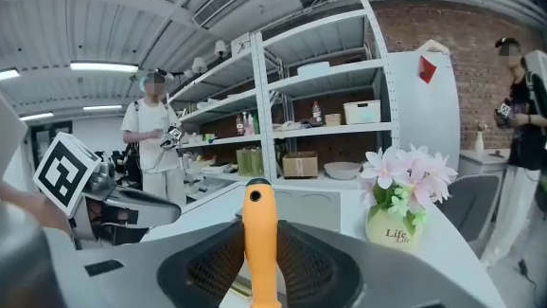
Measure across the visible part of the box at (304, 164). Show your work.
True span: about 27.7 cm
Edges: (283, 165), (317, 164)
Span in the image = sqrt((317 - 283)^2 + (165 - 164)^2) = 34 px
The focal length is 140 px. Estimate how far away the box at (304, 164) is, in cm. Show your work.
Distance from the camera = focal length * true span / span in the image = 140 * 27.7 / 34 = 114.1 cm
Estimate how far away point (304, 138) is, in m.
1.691
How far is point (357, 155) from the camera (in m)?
1.385
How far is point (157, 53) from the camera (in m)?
2.120
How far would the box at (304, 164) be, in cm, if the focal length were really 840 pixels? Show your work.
Distance from the camera = focal length * true span / span in the image = 840 * 27.7 / 34 = 684.4 cm
